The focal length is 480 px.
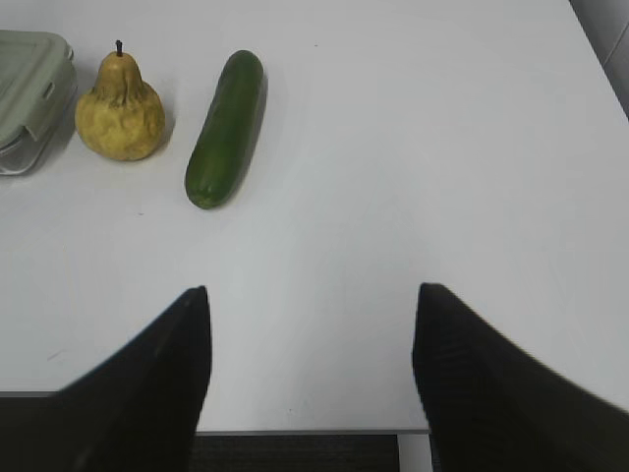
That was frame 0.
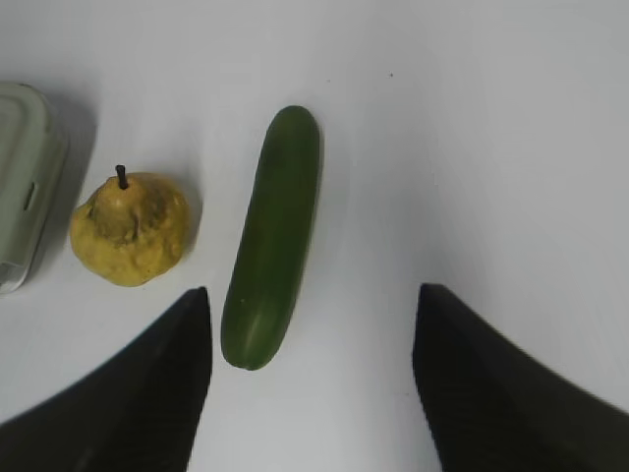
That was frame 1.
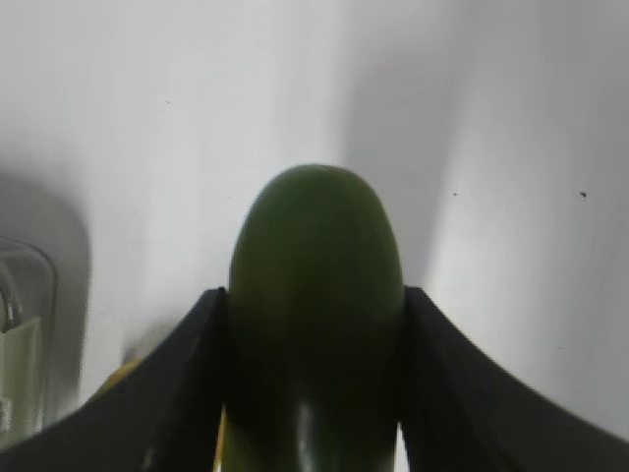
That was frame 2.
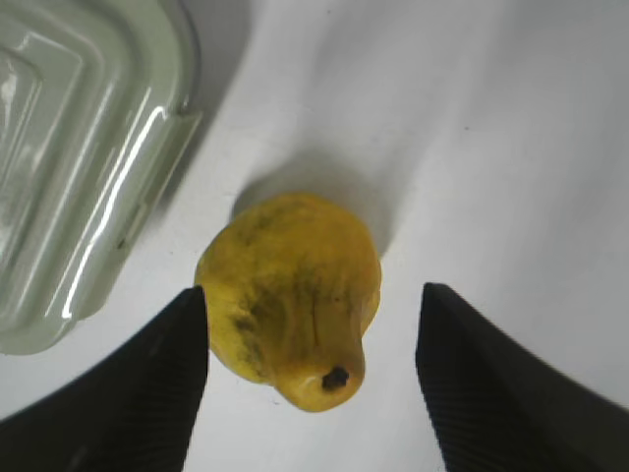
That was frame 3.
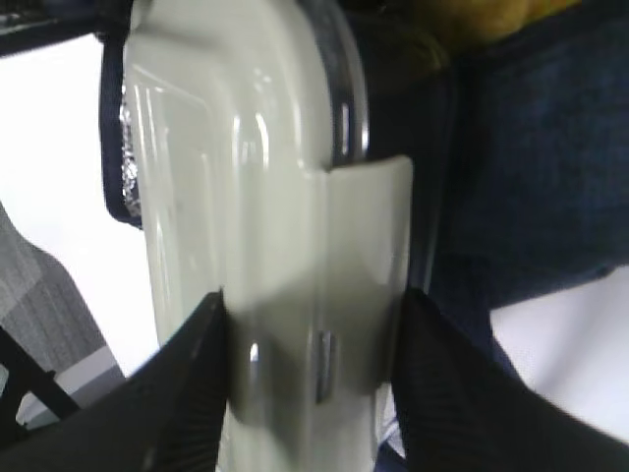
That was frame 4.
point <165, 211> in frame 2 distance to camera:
23.2 centimetres.
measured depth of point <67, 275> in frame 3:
16.3 centimetres.
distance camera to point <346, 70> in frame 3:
18.6 centimetres.
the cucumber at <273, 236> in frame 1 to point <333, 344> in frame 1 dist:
8.4 centimetres.
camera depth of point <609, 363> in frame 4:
18.4 centimetres.
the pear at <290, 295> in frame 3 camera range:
14.8 centimetres.
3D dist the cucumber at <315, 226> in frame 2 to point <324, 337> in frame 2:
2.2 centimetres.
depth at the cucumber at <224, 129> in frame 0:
40.4 centimetres.
